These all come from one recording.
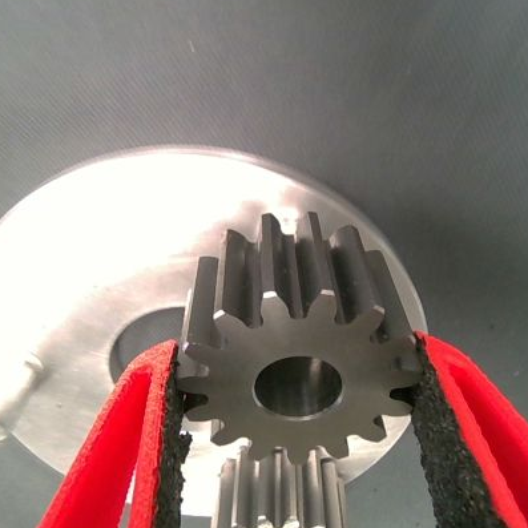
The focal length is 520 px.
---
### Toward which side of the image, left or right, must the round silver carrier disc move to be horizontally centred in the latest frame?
right

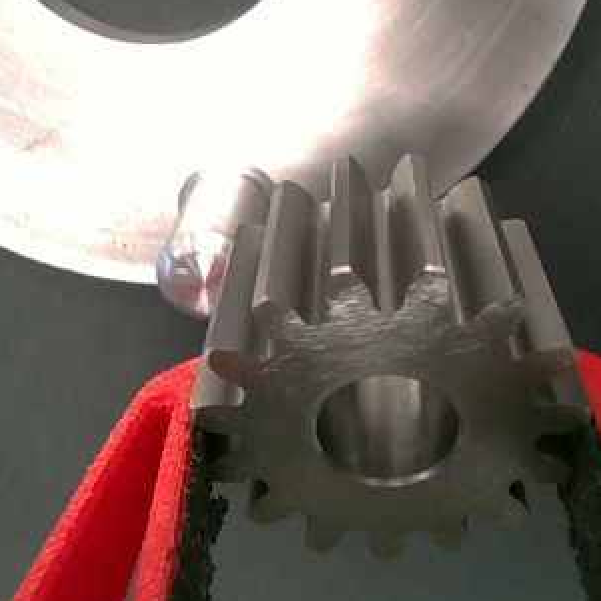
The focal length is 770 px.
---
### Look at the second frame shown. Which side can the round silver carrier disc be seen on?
right

